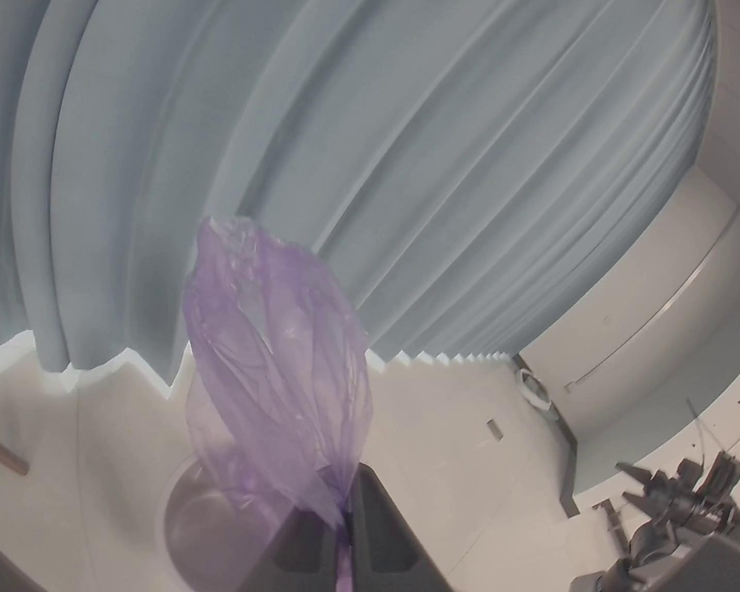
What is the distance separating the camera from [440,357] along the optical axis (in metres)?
1.40

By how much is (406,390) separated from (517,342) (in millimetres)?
1440

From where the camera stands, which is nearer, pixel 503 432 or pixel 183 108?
pixel 183 108

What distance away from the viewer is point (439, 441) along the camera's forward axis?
89.7 cm

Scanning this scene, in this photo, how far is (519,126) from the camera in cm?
51.8

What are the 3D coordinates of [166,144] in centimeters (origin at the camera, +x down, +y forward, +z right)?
(-21.1, 27.1, -26.1)

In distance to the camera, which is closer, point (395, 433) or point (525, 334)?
point (395, 433)

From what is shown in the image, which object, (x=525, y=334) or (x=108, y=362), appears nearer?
(x=108, y=362)

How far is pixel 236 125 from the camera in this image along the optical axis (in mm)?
247

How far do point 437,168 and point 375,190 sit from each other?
125 millimetres

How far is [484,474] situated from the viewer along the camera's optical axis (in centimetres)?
91.2

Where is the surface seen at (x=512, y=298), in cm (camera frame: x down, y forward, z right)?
(-0.1, 119.4, 66.9)

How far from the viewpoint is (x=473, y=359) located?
66.40 inches

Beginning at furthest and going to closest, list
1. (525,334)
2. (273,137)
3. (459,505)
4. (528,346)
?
(528,346) > (525,334) > (459,505) > (273,137)

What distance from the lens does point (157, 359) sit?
42.3 cm

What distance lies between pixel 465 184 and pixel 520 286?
29.58 inches

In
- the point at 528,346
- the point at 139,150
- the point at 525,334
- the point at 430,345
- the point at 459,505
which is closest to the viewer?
the point at 139,150

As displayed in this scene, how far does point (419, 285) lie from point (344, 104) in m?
0.47

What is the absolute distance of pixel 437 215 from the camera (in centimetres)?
61.8

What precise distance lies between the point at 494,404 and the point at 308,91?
165.1 cm

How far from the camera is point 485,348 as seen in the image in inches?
66.08

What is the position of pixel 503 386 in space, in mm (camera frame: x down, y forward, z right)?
(616, 1740, 966)

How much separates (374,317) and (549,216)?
685 millimetres
